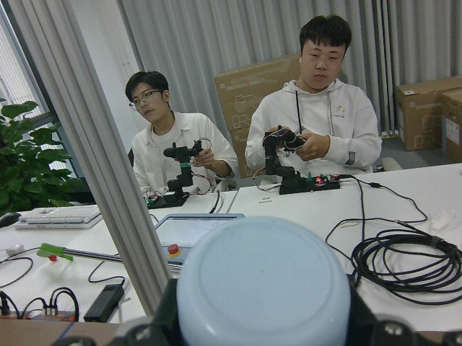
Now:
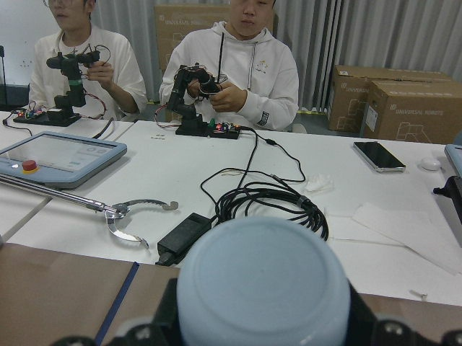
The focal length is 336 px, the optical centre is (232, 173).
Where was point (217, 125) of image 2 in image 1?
[317, 179]
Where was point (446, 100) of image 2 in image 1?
out of view
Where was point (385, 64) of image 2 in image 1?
[451, 73]
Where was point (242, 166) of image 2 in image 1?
[357, 215]
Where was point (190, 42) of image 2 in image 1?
[266, 106]
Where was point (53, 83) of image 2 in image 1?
[152, 170]
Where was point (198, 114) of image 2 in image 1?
[296, 172]
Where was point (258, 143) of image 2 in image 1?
[363, 188]
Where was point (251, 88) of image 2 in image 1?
[334, 134]
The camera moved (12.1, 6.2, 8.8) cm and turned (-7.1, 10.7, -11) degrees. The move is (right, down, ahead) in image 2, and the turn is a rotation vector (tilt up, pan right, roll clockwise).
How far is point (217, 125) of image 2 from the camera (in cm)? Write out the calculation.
Match in image 1: (317, 179)
Lens distortion: small
Corrected for the turn = (317, 179) rotated by (7.1, -10.7, 11) degrees = (254, 148)
Parallax in x = 254 − 217 = 37 px
Pixels from centre = 254 − 232 = 22 px
Depth = (focal length × move right − pixels from centre × move ahead) ÷ parallax = (336 × 12.1 − 22 × 8.8) ÷ 37 = (4065.6 − 193.6) ÷ 37 = 3872 ÷ 37 = 104.6 cm
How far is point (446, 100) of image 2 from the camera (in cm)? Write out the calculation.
Match in image 1: out of view, so can't triangulate
Depth by eye ≈ 227.3 cm
